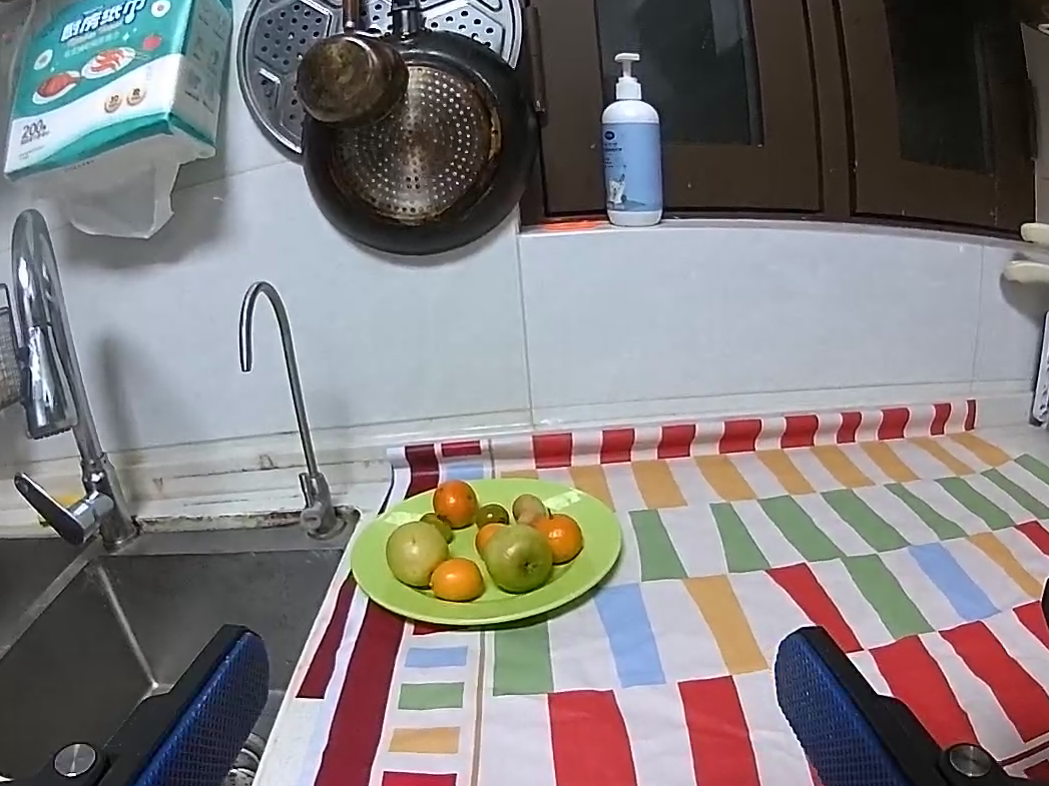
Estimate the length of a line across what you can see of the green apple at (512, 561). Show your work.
Actual size ≈ 4.8 cm
Edges: (490, 573), (549, 543)
Apparent size = sqrt((549 - 490)^2 + (573 - 543)^2) = 66 px
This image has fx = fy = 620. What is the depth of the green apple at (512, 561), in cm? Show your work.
Depth = focal length * actual size / apparent size = 620 * 4.8 / 66 = 45.1 cm
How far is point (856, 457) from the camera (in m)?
0.62
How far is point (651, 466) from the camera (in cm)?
64.8
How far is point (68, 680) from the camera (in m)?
0.40
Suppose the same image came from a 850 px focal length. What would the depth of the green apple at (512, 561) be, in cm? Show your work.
Depth = focal length * actual size / apparent size = 850 * 4.8 / 66 = 61.8 cm
